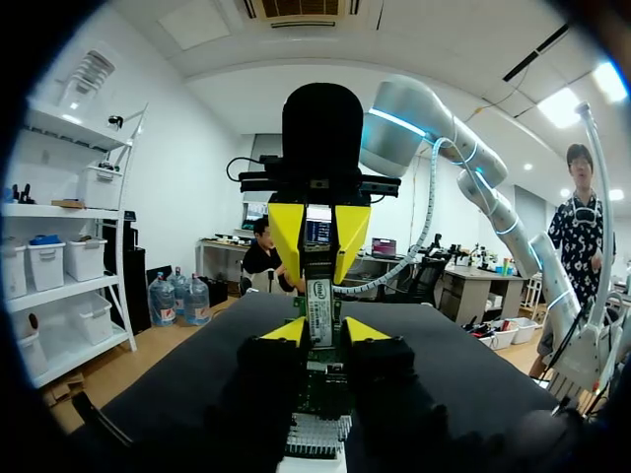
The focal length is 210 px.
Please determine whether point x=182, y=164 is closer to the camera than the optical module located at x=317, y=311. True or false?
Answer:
False
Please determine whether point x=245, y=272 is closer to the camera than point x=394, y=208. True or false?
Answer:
True
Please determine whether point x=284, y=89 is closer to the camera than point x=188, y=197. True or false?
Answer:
True
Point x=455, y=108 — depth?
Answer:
Approximately 1.56 m
